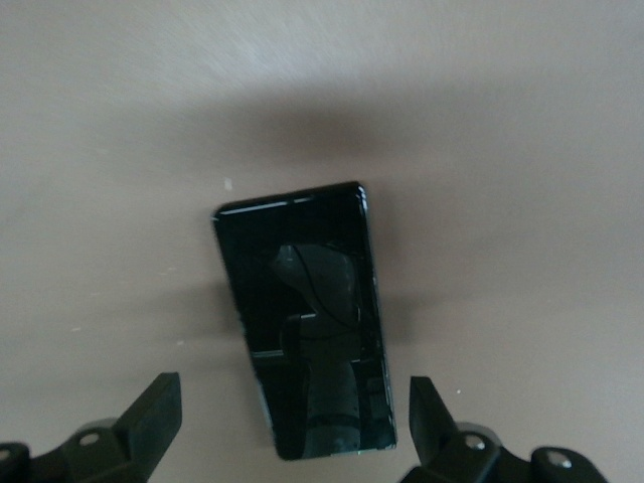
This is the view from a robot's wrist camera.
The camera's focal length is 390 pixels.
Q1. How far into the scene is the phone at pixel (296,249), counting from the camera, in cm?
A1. 18.7cm

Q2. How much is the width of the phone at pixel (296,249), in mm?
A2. 71mm

